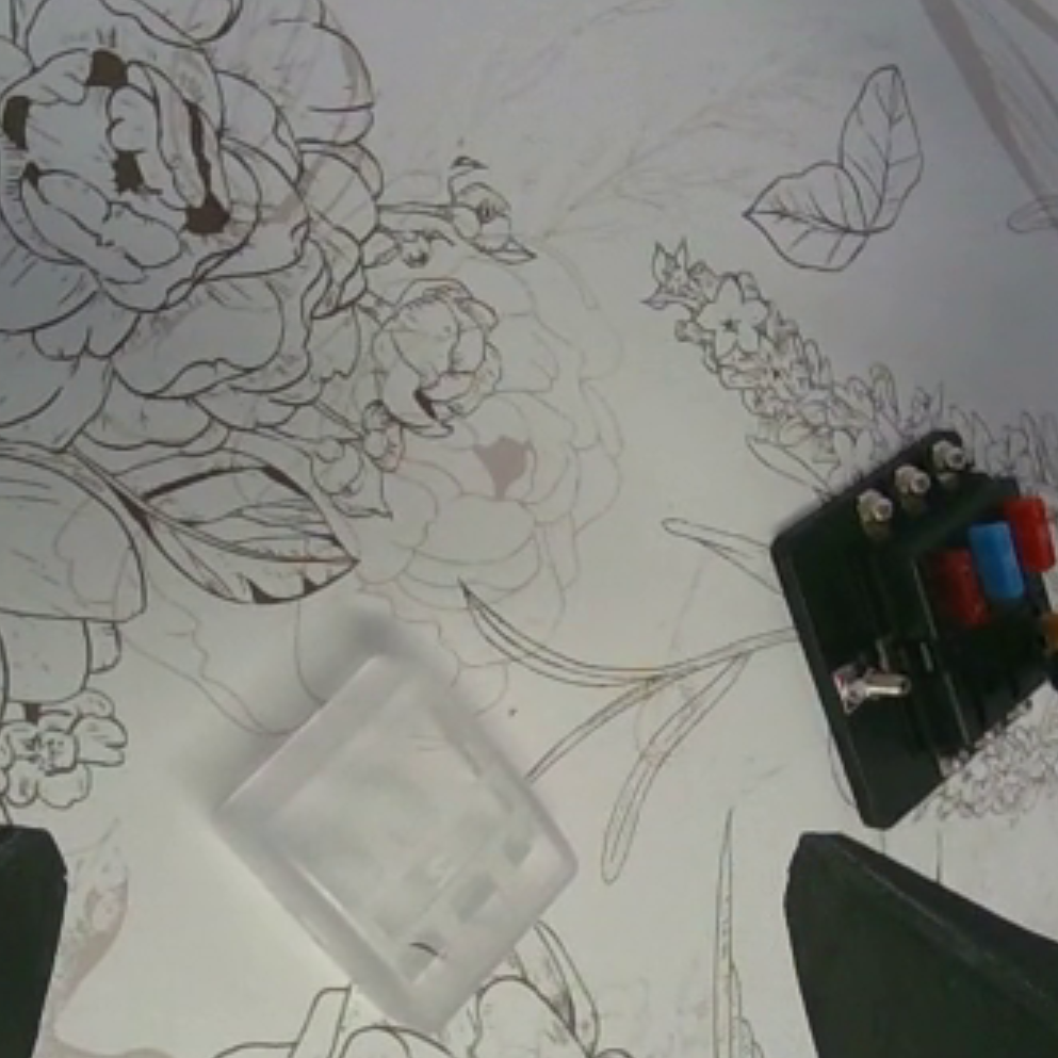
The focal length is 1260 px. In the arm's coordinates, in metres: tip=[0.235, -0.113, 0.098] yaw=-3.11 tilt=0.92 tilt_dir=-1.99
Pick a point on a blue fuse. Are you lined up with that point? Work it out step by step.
Blue fuse: at (992, 541)
Going straight down, the gripper lands at: (145, 766)
Offset right in the picture: about 0.205 m
Offset up in the picture: about 0.046 m
Picture right, in the arm's axes = (cos(yaw), sin(yaw)) = (cos(-3.11), sin(-3.11)) = (-1.000, -0.032)
Picture up, in the arm's axes = (-sin(yaw), cos(yaw)) = (0.032, -1.000)
Move = offset right * picture right + offset up * picture up = 0.205 * (-1.000, -0.032) + 0.046 * (0.032, -1.000) = (-0.204, -0.053) m
Goal = tip + move = (0.235, -0.113) + (-0.204, -0.053) = (0.031, -0.166) m
Distance to move = sqrt((-0.204)^2 + (-0.053)^2) = 0.211 m
Lined up (within 0.02 m)? 0.211 >= 0.02, so no
